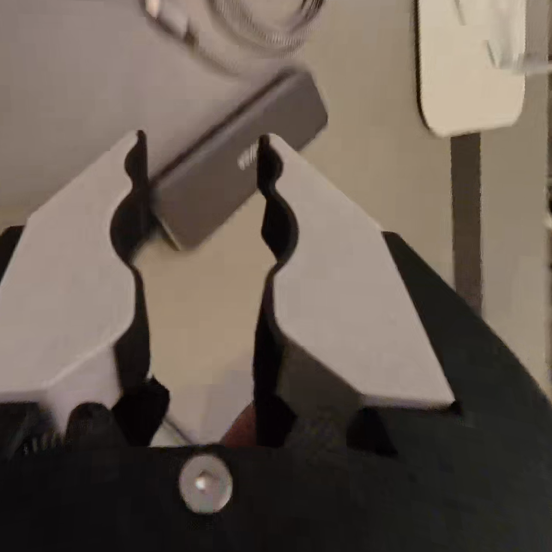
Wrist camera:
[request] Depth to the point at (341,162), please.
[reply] Its depth is about 27.6 centimeters.
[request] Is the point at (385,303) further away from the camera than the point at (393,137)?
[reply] no
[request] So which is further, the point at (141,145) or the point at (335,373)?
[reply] The point at (141,145), I'd say.
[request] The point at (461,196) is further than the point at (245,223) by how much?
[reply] Depth difference is 14.5 centimeters.
